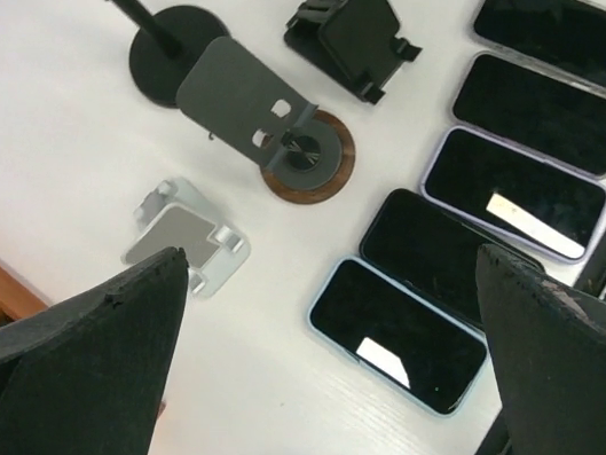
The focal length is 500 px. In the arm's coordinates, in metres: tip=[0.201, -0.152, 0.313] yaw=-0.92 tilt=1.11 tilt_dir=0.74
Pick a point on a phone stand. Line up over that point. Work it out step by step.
Phone stand: pixel (340, 34)
Going straight down, the gripper lands at: (397, 286)
Offset right in the image ≈ -0.034 m
Offset up in the image ≈ 0.200 m
Image right, in the arm's axes = (cos(yaw), sin(yaw)) = (cos(-0.92), sin(-0.92)) = (0.606, -0.796)
Image up, in the arm's axes = (-sin(yaw), cos(yaw)) = (0.796, 0.606)
Move = offset right · image right + offset up · image up = -0.034 · (0.606, -0.796) + 0.200 · (0.796, 0.606) = (0.139, 0.148) m
Target = tip + move = (0.201, -0.152) + (0.139, 0.148) = (0.340, -0.004) m
Length of the move = √(0.139² + 0.148²) = 0.203 m
Lined up before moving (within 0.02 m)? 0.203 ≥ 0.02, so no
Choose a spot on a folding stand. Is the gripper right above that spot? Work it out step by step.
Folding stand: pixel (181, 224)
Going straight down, the gripper lands at: (397, 286)
Offset right in the image ≈ -0.166 m
Offset up in the image ≈ 0.049 m
Image right, in the arm's axes = (cos(yaw), sin(yaw)) = (cos(-0.92), sin(-0.92)) = (0.606, -0.796)
Image up, in the arm's axes = (-sin(yaw), cos(yaw)) = (0.796, 0.606)
Move = offset right · image right + offset up · image up = -0.166 · (0.606, -0.796) + 0.049 · (0.796, 0.606) = (-0.062, 0.162) m
Target = tip + move = (0.201, -0.152) + (-0.062, 0.162) = (0.139, 0.010) m
Length of the move = √((-0.062)² + 0.162²) = 0.173 m
Lined up (within 0.02 m)? 0.173 ≥ 0.02, so no
